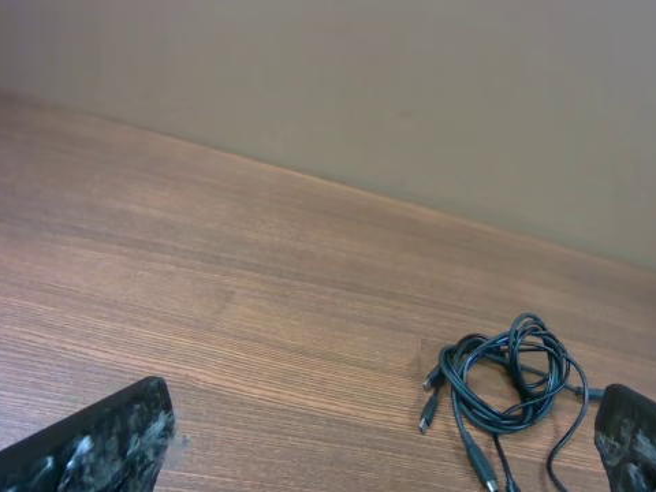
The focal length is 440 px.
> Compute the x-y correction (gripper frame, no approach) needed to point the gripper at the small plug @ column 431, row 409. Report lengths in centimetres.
3.0 centimetres to the right; 17.2 centimetres down
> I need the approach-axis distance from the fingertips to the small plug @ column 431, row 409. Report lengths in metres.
Roughly 0.164 metres
